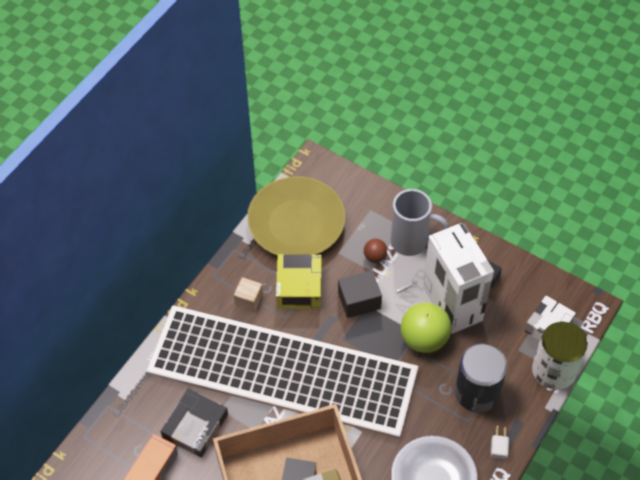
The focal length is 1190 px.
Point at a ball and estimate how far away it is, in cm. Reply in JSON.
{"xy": [375, 250], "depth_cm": 207.3}
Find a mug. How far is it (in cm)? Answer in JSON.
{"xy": [412, 230], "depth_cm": 204.2}
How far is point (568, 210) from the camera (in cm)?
304.7
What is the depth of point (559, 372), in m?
1.912
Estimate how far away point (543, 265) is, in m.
2.100
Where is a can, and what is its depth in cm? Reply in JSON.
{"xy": [480, 377], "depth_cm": 186.2}
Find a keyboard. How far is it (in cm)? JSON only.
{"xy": [283, 370], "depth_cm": 197.5}
